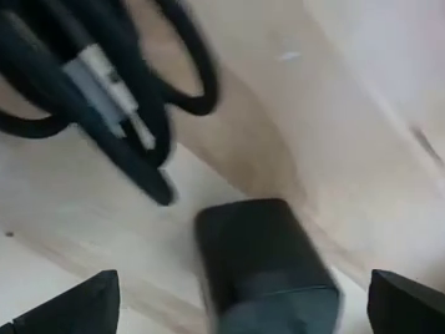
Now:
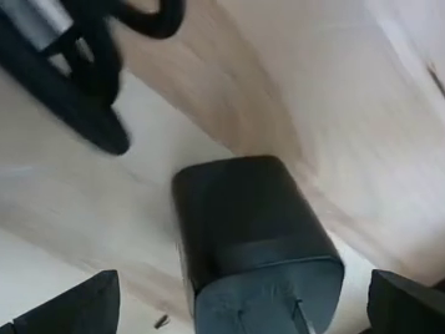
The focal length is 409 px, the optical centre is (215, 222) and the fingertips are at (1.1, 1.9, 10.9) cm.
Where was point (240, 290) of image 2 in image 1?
[254, 314]
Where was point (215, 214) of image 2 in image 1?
[233, 249]
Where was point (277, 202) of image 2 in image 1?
[284, 238]
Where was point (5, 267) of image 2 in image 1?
[44, 292]
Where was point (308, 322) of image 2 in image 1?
out of view
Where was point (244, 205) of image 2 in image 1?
[258, 241]
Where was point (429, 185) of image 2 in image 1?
[418, 223]
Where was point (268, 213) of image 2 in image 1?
[277, 247]
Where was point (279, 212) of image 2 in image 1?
[286, 246]
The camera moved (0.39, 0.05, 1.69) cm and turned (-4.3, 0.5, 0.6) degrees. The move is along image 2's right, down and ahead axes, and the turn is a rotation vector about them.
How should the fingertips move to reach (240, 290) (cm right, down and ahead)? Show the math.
Same point in image 1: (254, 314)
Lens distortion: small
Without the rotation = (254, 314) rotated by (4.3, -0.5, -0.6) degrees = (251, 282)
Parallax in x = 251 - 240 = 11 px
Pixels from centre = 251 - 215 = 36 px
Depth = (focal length · move right - pixels from centre · move ahead) / parallax = (409 · 0.39 - 36 · 1.69) / 11 = (159.51 - 60.84) / 11 = 98.67 / 11 = 9.0 cm
Right of the camera = (x - centre x) · depth / focal length = (240 - 215) · 9.0 / 409 = 0.6 cm
Down from the camera = (y - centre y) · depth / focal length = (290 - 222) · 9.0 / 409 = 1.5 cm
Offset = (right, down, depth) - fingertips = (0.6, 1.5, 9.0) - (1.1, 1.9, 10.9) = (-0.5, -0.4, -1.9) cm
Would closing now pinch that exact spot? yes
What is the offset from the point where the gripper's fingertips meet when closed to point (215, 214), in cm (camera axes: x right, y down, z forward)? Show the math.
Same point in image 1: (233, 249)
Lens distortion: small
Without the rotation = (233, 249) rotated by (4.3, -0.5, -0.6) degrees = (230, 218)
Parallax in x = 230 - 215 = 15 px
Pixels from centre = 230 - 215 = 15 px
Depth = (focal length · move right - pixels from centre · move ahead) / parallax = (409 · 0.39 - 15 · 1.69) / 15 = (159.51 - 25.35) / 15 = 134.16 / 15 = 8.9 cm
Right of the camera = (x - centre x) · depth / focal length = (215 - 215) · 8.9 / 409 = 0.0 cm
Down from the camera = (y - centre y) · depth / focal length = (214 - 222) · 8.9 / 409 = -0.2 cm
Offset = (right, down, depth) - fingertips = (0.0, -0.2, 8.9) - (1.1, 1.9, 10.9) = (-1.1, -2.1, -2.0) cm
Would closing now pinch that exact spot? no
